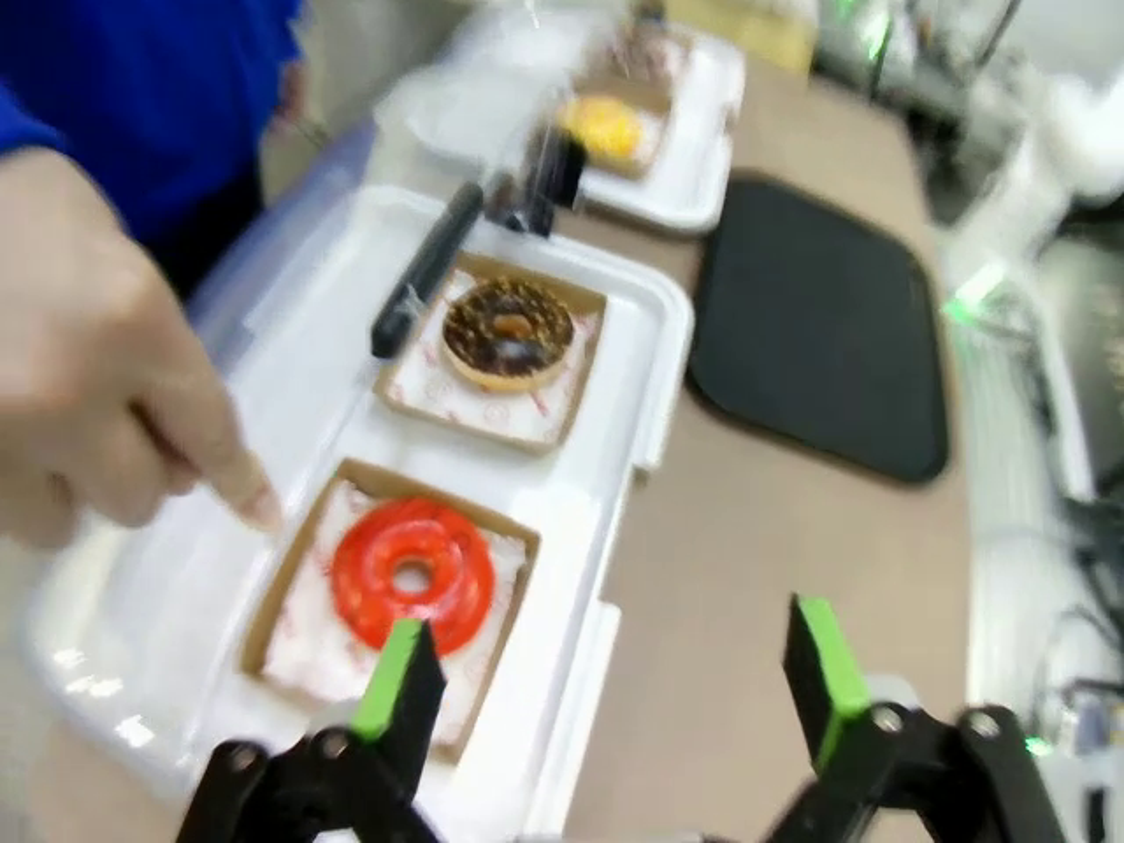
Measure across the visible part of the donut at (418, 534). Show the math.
Physical size ~ 8.9 cm
Edges: (333, 566), (493, 583)
Apparent size = sqrt((493 - 333)**2 + (583 - 566)**2) = 161 px
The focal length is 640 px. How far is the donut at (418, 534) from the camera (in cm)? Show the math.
Depth = focal length * physical size / apparent size = 640 * 8.9 / 161 = 35.4 cm
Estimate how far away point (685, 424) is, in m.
0.466
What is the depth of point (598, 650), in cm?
34.4
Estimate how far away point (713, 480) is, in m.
0.446
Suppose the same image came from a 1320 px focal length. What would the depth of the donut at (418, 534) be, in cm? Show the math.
Depth = focal length * physical size / apparent size = 1320 * 8.9 / 161 = 73.0 cm
